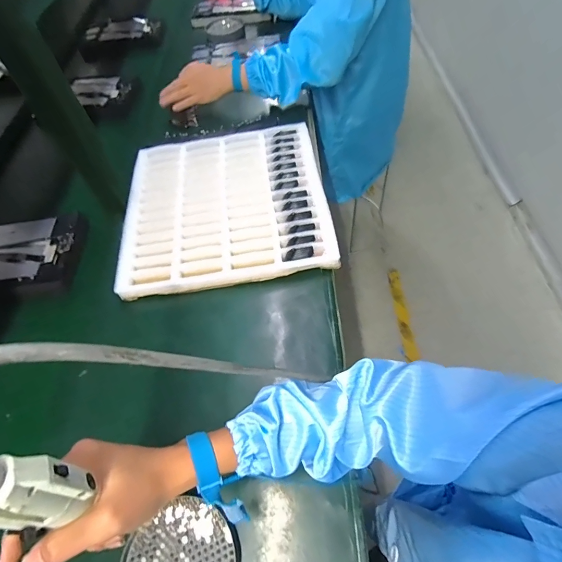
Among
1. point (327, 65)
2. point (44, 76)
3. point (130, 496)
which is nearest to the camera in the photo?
point (130, 496)

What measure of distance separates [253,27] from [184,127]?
0.532 m

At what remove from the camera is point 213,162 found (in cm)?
65.7

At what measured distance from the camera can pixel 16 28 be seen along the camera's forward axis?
403 millimetres

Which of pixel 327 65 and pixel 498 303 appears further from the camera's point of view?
pixel 498 303

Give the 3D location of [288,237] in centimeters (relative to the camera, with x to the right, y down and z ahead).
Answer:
(1.1, -6.7, 54.2)

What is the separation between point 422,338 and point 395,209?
550mm

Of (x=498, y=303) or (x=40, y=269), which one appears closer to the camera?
(x=40, y=269)

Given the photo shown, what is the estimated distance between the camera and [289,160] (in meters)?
0.636

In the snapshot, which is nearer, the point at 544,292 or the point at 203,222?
the point at 203,222

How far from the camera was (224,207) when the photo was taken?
0.603m

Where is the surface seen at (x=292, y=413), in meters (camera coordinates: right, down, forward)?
(0.011, 0.130, 0.340)

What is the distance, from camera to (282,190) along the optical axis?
599mm

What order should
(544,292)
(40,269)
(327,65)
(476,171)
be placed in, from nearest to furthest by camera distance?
(40,269), (327,65), (544,292), (476,171)

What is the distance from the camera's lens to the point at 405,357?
1.229 m

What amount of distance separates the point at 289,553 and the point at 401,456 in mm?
168

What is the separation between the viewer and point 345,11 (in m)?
0.656

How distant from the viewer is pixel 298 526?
367mm

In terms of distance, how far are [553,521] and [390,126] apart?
3.420 ft

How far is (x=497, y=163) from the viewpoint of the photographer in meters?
1.666

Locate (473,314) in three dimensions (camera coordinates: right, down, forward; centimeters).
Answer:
(76.9, 13.2, 138.6)

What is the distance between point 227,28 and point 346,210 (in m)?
0.823

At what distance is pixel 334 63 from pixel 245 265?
49.5 centimetres
